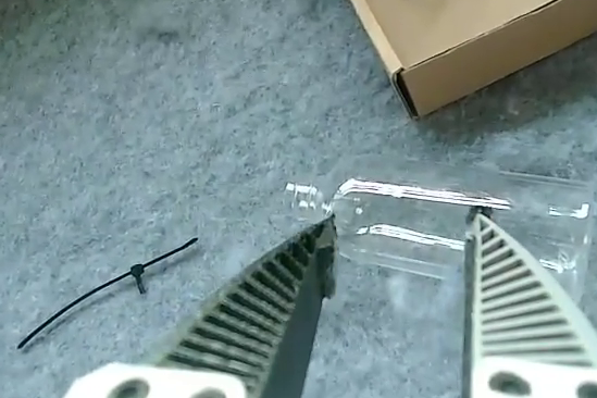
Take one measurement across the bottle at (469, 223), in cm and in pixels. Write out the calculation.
Actual size ~ 12.6 cm
Endpoints: (286, 196), (589, 242)
Size in the image = sqrt((589 - 286)**2 + (242 - 196)**2) = 306 px
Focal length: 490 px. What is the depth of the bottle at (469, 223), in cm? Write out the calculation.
Depth = focal length * actual size / size in the image = 490 * 12.6 / 306 = 20.2 cm
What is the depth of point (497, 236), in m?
0.120
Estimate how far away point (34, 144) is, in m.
0.291
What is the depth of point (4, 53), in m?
0.330
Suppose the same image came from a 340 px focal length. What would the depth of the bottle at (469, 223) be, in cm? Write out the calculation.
Depth = focal length * actual size / size in the image = 340 * 12.6 / 306 = 14.0 cm
